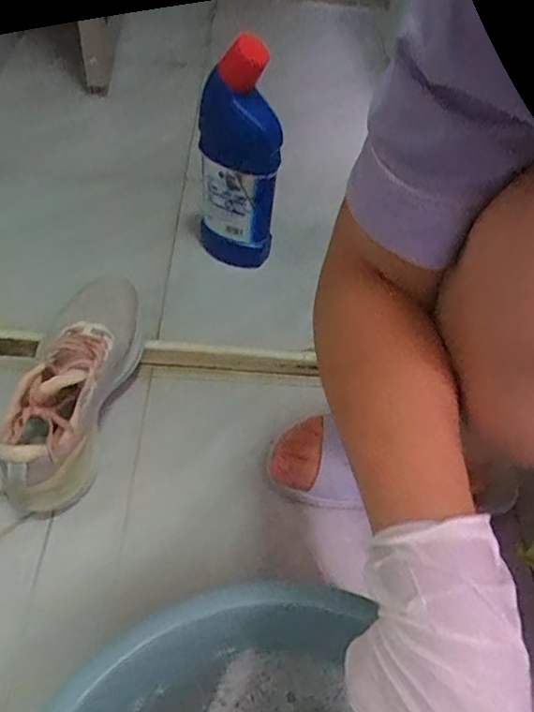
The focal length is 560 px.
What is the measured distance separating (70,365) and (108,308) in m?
0.132

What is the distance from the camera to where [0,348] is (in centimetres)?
64.4

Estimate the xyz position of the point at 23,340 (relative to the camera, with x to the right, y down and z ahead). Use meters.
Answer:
(-0.277, -0.018, 0.641)

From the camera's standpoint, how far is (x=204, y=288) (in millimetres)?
759

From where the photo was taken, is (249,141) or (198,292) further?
(198,292)

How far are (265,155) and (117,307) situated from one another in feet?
0.833

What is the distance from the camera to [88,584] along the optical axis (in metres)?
0.518

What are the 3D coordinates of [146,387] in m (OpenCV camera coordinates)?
(-0.138, 0.036, 0.645)

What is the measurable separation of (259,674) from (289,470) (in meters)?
0.195

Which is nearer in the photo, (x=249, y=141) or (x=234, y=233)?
(x=249, y=141)

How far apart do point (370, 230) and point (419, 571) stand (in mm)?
179

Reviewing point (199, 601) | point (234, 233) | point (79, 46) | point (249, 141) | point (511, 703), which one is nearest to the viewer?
point (511, 703)

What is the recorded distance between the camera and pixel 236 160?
2.208 feet

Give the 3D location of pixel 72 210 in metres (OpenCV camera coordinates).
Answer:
(-0.334, -0.250, 0.965)

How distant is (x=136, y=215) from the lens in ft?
3.426

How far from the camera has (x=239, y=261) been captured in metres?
0.771

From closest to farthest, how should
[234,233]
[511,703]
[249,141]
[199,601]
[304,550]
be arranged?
[511,703] → [199,601] → [304,550] → [249,141] → [234,233]

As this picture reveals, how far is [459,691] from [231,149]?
0.586 m

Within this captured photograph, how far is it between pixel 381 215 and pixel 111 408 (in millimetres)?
418

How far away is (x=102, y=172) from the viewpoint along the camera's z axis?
3.028 feet

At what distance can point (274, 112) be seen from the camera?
2.176 ft

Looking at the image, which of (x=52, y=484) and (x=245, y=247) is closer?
(x=52, y=484)

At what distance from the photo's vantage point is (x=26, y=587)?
50.9 cm
